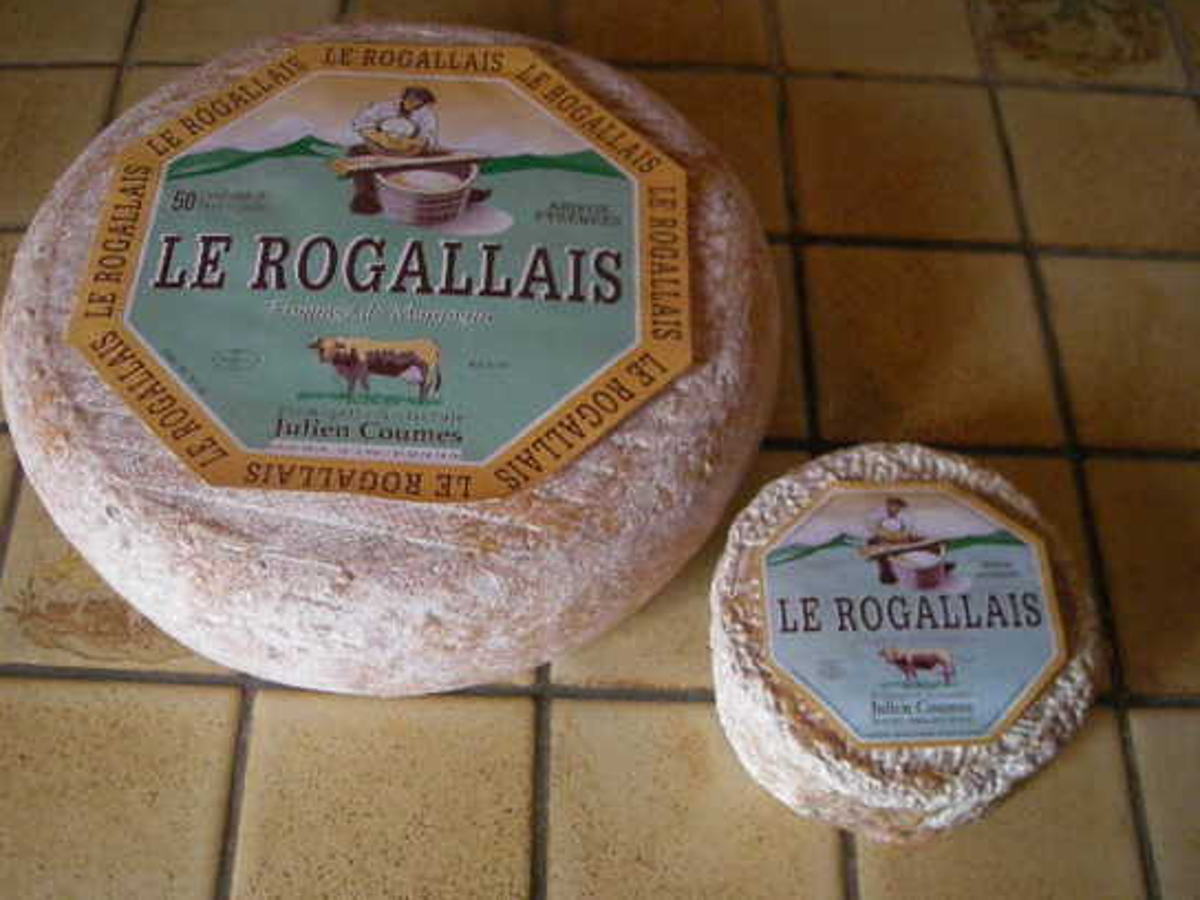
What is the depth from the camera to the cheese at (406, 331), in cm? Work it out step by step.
Edge pixels: (0, 360), (780, 360)
Physical span across the line of sight ~ 30.3 cm
Apparent span = 780 - 0 = 780 px
Focal length ~ 1340 px
Distance from the camera = focal length * physical span / apparent span = 1340 * 30.3 / 780 = 52.1 cm
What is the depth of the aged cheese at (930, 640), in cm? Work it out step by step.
Edge pixels: (905, 443), (905, 840)
Physical span across the line of sight ~ 14.3 cm
Apparent span = 840 - 443 = 397 px
Distance from the camera = focal length * physical span / apparent span = 1340 * 14.3 / 397 = 48.3 cm
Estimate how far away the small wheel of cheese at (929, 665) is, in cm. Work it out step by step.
Edge pixels: (904, 443), (904, 840)
Physical span across the line of sight ~ 14.3 cm
Apparent span = 840 - 443 = 397 px
Distance from the camera = focal length * physical span / apparent span = 1340 * 14.3 / 397 = 48.3 cm
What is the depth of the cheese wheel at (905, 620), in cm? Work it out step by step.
Edge pixels: (897, 443), (897, 842)
Physical span across the line of sight ~ 14.3 cm
Apparent span = 842 - 443 = 399 px
Distance from the camera = focal length * physical span / apparent span = 1340 * 14.3 / 399 = 48.0 cm
